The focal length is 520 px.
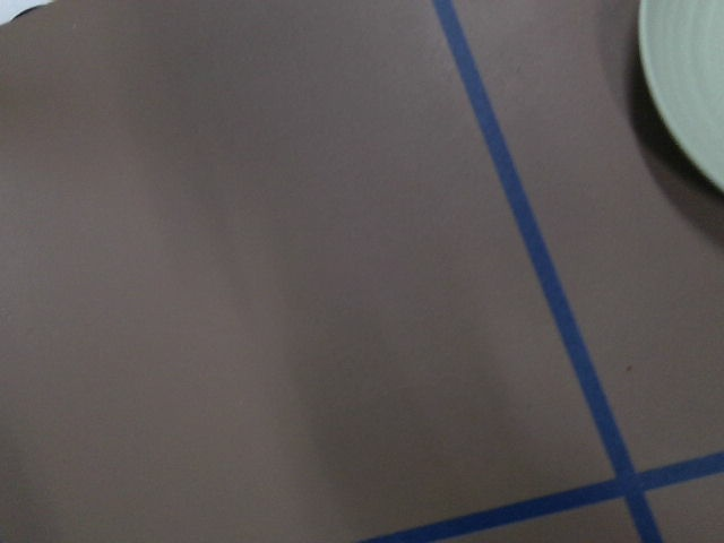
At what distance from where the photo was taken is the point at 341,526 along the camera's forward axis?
30.1 centimetres

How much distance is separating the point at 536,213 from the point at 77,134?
30.0 cm

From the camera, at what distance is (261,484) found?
312mm

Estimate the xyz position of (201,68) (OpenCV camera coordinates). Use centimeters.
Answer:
(-10.2, -12.9, 33.3)

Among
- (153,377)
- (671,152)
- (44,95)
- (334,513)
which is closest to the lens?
(671,152)

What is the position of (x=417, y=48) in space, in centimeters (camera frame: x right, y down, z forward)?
(3.3, -12.9, 30.4)

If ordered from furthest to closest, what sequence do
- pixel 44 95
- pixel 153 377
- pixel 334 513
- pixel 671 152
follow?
pixel 44 95, pixel 153 377, pixel 334 513, pixel 671 152

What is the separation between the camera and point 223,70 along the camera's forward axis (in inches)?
12.99

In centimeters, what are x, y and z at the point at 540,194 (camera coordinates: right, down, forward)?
(9.7, -4.1, 28.5)

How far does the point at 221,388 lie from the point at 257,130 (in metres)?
0.161

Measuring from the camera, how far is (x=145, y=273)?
335 mm

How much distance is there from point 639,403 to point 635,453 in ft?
0.085

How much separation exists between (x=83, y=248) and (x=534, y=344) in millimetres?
290

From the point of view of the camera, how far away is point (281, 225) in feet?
1.043

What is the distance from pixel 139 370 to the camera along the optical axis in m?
0.333

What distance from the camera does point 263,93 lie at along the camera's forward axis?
12.74 inches

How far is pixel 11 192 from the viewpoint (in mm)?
358

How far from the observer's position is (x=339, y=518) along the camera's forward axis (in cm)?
30.1

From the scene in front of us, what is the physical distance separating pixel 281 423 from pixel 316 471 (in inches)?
1.35

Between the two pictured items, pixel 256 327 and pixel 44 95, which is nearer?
pixel 256 327

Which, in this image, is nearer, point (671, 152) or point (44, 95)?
point (671, 152)

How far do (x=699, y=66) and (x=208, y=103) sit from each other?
277 millimetres

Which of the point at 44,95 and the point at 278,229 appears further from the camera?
the point at 44,95
